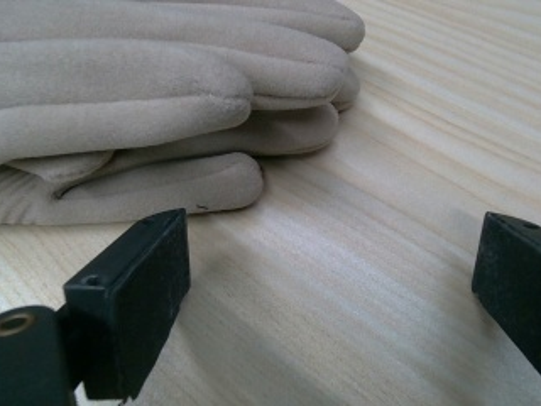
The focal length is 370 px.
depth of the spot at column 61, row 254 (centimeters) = 11
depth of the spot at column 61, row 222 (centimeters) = 10
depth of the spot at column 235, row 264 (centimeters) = 11
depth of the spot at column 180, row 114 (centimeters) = 8
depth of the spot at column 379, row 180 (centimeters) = 12
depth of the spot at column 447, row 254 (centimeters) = 11
